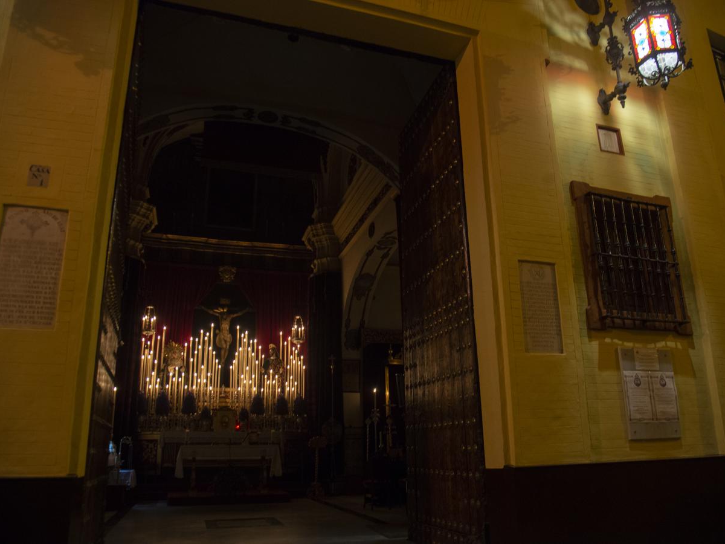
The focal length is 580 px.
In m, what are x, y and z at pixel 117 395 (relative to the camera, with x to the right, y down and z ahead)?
(-4.31, 2.17, 10.12)

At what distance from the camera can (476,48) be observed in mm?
4898

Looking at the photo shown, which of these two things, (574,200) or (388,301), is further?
(388,301)

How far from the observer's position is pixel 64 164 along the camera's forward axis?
11.9ft

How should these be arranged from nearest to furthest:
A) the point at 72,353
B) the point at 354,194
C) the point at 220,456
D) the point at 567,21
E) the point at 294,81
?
the point at 72,353 < the point at 567,21 < the point at 294,81 < the point at 220,456 < the point at 354,194

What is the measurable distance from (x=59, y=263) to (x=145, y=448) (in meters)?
8.59

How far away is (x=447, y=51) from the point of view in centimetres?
507

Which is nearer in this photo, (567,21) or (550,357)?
(550,357)

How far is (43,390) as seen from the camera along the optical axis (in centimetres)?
327

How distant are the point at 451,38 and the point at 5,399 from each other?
4222 mm

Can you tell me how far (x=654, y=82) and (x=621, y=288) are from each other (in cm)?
177

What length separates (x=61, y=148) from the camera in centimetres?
365

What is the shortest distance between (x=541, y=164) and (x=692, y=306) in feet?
5.91

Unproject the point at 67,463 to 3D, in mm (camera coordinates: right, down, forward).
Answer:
(-1647, 1067, 3207)

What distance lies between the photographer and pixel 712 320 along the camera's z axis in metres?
4.96

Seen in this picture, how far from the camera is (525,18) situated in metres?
5.16

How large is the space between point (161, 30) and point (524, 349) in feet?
17.5

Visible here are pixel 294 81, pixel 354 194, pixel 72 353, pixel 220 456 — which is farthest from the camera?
pixel 354 194

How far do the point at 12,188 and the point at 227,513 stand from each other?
5.60 metres

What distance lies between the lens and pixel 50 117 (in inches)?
145

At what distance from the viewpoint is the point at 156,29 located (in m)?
6.53

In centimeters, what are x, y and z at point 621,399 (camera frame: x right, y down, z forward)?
(199, 98, 444)

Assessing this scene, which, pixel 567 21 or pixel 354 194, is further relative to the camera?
pixel 354 194
